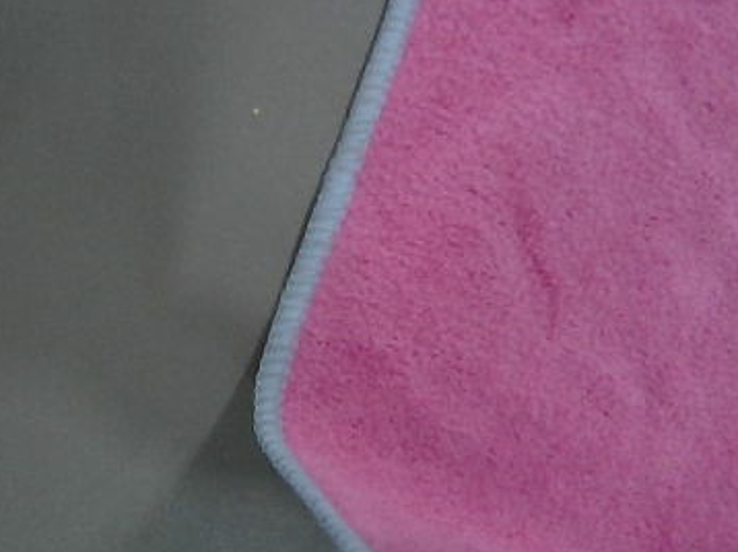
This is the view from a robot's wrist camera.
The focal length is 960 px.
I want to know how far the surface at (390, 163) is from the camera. The depth is 21.5 cm.
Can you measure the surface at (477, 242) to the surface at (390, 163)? Best guess: 2.9 cm.
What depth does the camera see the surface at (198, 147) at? Approximately 20.0 cm.
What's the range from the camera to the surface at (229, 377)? That's 21.2 cm.
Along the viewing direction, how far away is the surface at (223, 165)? Somewhere near 20.3 cm.
